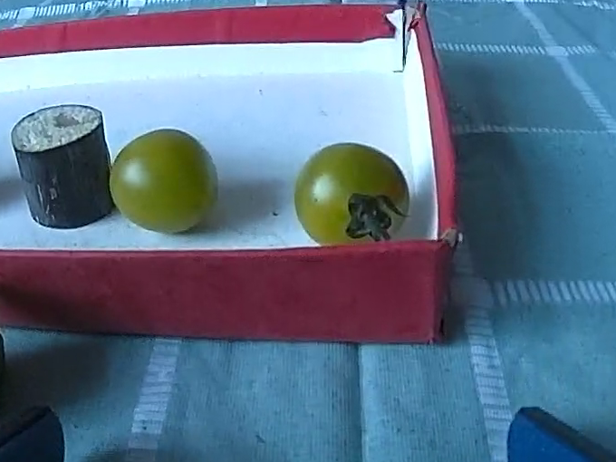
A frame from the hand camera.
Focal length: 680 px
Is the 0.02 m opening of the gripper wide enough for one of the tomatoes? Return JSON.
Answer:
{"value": false}
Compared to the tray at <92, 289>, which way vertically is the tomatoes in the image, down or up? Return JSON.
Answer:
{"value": "up"}
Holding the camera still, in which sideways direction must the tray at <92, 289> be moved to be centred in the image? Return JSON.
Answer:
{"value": "right"}
